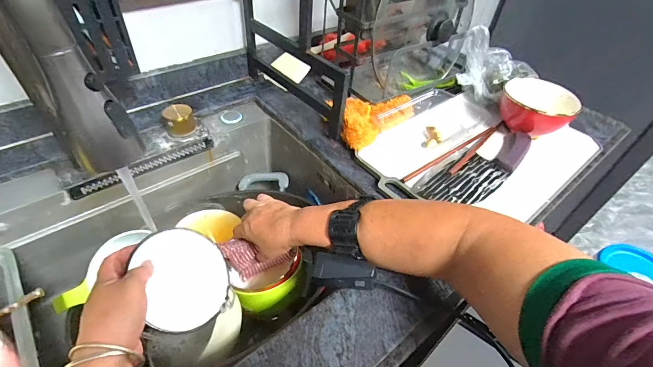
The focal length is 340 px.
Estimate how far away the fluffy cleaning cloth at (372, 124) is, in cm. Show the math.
Edges: (343, 114), (413, 114)
Actual size: about 12.4 cm
Size in the image = 413 - 343 = 70 px
Depth = focal length * actual size / size in the image = 340 * 12.4 / 70 = 60.2 cm
